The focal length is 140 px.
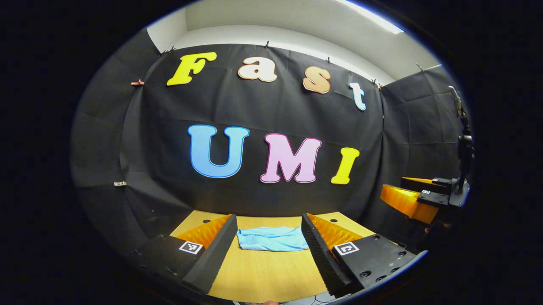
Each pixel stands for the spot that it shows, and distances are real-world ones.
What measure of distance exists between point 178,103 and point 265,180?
760 millimetres

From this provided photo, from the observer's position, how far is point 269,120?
747mm

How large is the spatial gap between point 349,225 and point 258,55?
152.4cm

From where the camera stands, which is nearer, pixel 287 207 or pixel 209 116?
pixel 209 116

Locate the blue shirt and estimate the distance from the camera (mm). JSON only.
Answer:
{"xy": [272, 237], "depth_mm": 632}

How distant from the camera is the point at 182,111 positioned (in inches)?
24.66

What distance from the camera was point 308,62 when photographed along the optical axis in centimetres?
73.6

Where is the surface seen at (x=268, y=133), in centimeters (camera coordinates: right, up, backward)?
(-1.5, 14.4, -76.1)

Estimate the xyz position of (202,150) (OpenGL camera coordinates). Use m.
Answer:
(-0.383, 0.033, -0.681)

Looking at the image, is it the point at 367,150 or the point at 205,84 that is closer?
the point at 205,84

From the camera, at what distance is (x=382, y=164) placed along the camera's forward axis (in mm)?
974

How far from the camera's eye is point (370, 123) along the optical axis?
0.934 meters

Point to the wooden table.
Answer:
(263, 275)

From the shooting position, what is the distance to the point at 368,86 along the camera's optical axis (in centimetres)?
87.0

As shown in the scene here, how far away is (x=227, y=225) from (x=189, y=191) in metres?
0.765

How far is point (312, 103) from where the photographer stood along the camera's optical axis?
778 mm

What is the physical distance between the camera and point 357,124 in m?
0.893

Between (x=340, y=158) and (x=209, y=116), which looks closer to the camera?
(x=209, y=116)

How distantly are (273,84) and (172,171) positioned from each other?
862 millimetres
